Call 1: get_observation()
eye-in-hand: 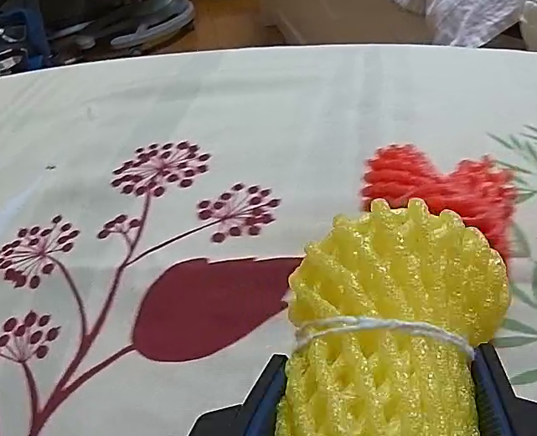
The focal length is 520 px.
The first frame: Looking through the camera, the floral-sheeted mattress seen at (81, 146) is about 0.318 metres away.
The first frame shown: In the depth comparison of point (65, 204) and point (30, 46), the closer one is point (65, 204).
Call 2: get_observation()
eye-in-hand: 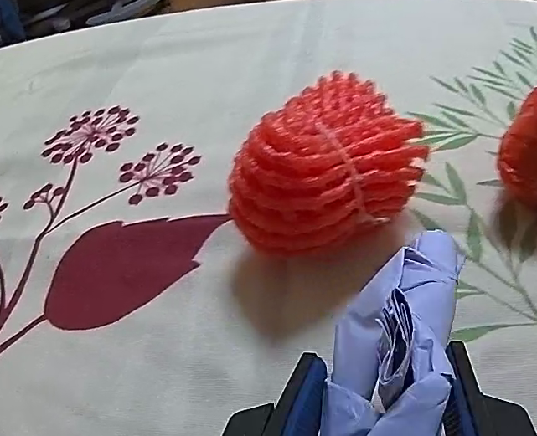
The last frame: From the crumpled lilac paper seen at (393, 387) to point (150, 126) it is 0.208 metres.
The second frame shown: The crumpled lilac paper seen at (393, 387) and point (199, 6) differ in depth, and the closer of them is the crumpled lilac paper seen at (393, 387).
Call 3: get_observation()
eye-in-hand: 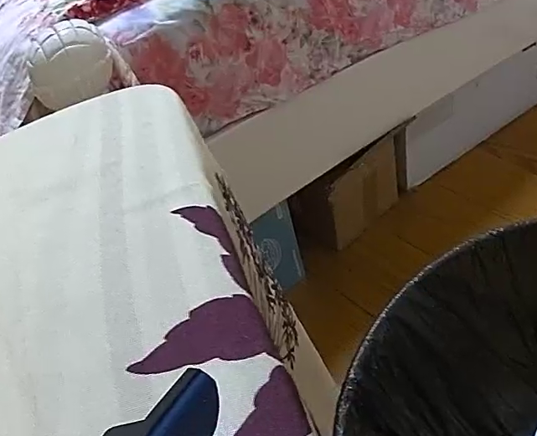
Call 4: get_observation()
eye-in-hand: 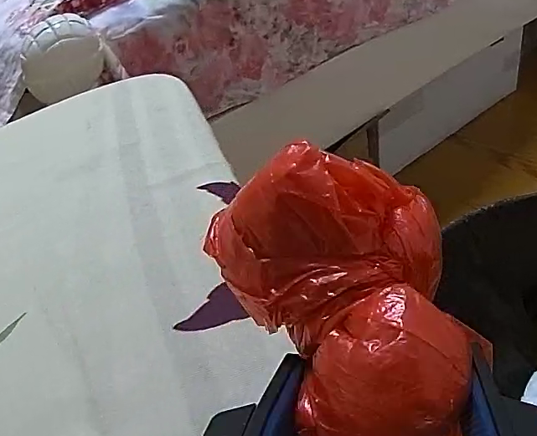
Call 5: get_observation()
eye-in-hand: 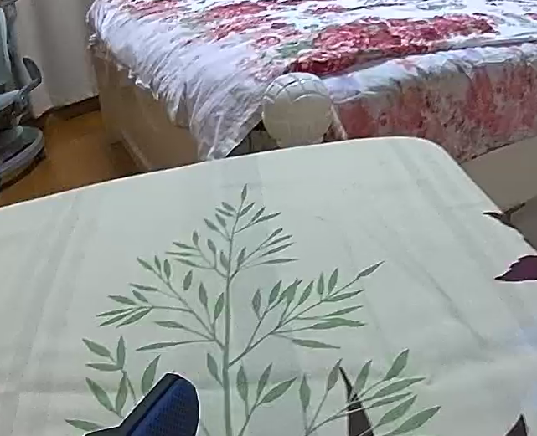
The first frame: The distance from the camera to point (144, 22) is 2.246 metres.
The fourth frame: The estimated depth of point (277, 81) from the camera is 0.747 metres.
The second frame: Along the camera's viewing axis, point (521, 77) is 0.256 metres out.
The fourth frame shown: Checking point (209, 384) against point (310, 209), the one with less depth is point (310, 209).
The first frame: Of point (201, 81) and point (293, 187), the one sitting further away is point (201, 81).
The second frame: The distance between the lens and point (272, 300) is 0.171 metres.
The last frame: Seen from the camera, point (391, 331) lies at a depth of 0.260 metres.
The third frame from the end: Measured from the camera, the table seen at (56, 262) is 0.211 metres away.
